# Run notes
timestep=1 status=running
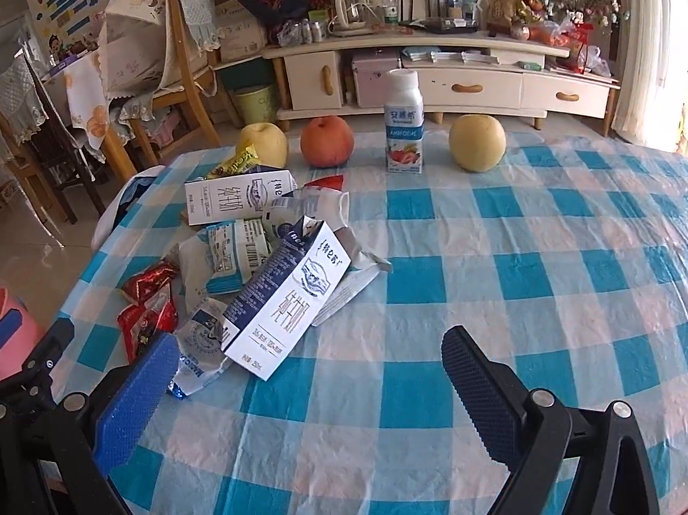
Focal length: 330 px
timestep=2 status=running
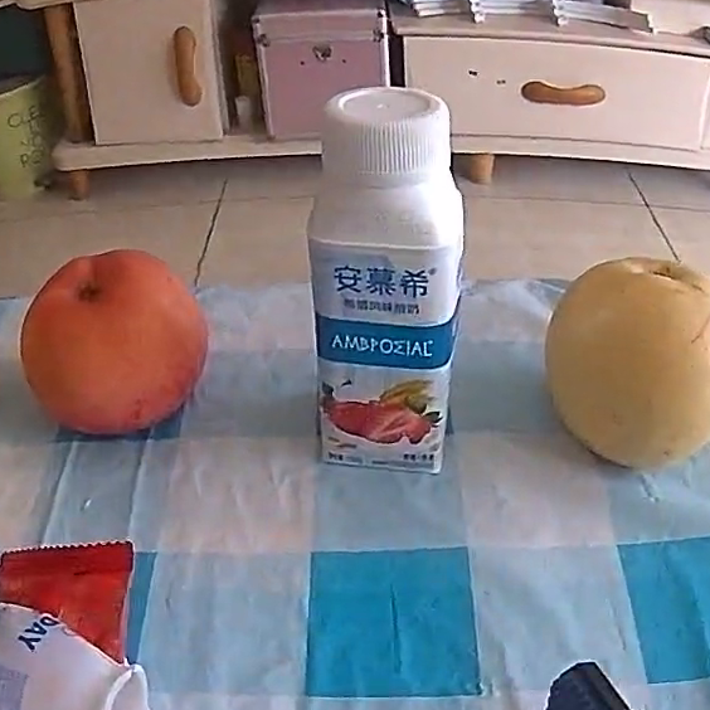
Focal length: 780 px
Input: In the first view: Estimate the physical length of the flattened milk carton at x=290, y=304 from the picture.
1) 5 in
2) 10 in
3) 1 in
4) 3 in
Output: 1)
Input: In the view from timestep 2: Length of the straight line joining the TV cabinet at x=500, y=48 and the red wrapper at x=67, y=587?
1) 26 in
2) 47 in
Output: 2)
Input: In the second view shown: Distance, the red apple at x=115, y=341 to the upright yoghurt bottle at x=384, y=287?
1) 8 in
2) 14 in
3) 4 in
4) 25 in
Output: 3)
